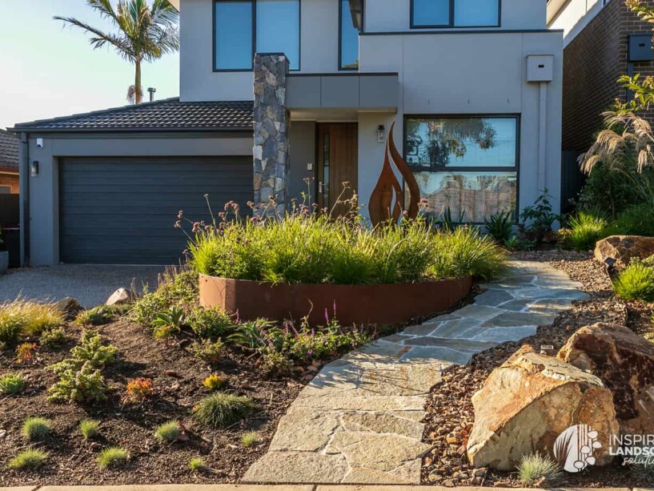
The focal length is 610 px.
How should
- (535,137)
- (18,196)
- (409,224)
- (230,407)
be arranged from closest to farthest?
(230,407), (409,224), (535,137), (18,196)

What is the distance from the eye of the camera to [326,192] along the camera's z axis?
13494 mm

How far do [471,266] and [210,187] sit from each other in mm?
7014

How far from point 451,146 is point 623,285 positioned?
18.0ft

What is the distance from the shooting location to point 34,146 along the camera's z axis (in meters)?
12.9

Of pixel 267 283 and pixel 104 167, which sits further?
pixel 104 167

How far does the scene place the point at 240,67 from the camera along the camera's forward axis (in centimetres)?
1422

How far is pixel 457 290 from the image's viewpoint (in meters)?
6.99

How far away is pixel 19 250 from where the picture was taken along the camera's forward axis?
42.8ft

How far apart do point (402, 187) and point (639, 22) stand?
579 centimetres

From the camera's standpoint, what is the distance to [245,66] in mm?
14198

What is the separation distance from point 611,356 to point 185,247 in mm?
10266

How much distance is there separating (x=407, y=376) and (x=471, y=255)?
2.99 meters

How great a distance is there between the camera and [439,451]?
3782 millimetres

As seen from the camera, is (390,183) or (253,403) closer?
(253,403)

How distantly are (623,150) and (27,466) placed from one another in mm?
11122

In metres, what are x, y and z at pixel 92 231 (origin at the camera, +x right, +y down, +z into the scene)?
(-5.05, -0.29, 13.19)

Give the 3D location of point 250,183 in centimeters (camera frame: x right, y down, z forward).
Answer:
(-160, -128, 1268)

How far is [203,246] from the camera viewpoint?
6945 mm

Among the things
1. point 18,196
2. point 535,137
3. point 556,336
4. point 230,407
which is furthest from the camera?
point 18,196

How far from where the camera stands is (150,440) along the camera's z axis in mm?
4008

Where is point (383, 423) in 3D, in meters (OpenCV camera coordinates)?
(0.38, 1.20, 4.11)
